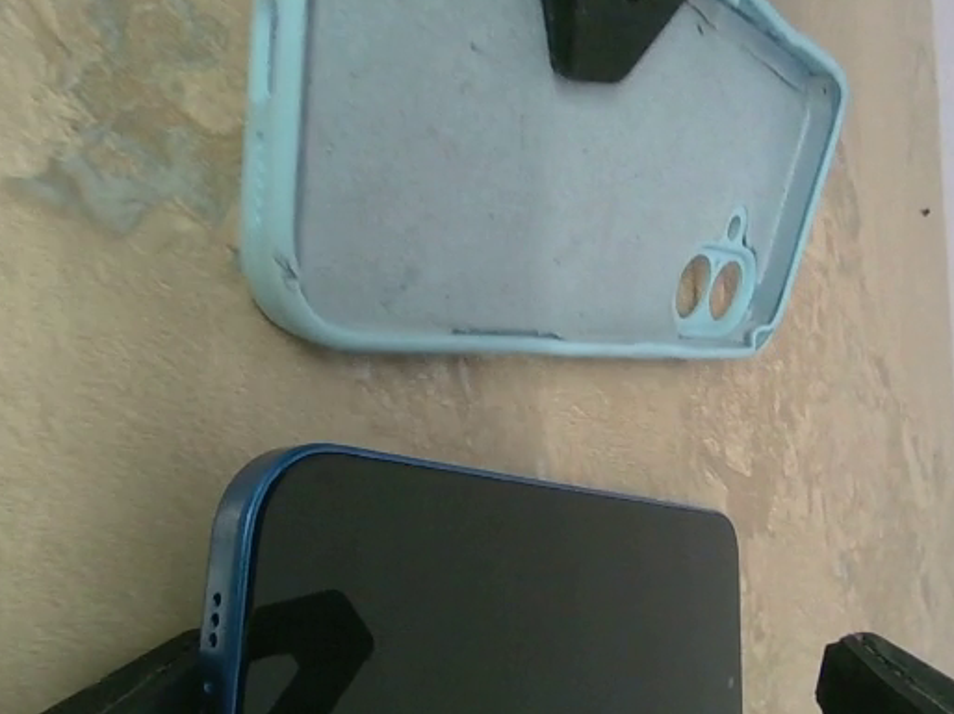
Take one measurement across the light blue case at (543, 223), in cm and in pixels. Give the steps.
Actual span ≈ 5.9 cm
Edges: (543, 19), (543, 353)
Apparent span = 353 - 19 = 334 px
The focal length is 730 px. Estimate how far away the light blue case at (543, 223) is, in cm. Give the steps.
Depth = focal length · actual span / apparent span = 730 · 5.9 / 334 = 12.9 cm
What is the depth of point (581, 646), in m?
0.139
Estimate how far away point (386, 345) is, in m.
0.115
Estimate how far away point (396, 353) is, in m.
0.123
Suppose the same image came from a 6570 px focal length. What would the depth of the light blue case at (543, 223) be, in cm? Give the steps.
Depth = focal length · actual span / apparent span = 6570 · 5.9 / 334 = 116.1 cm
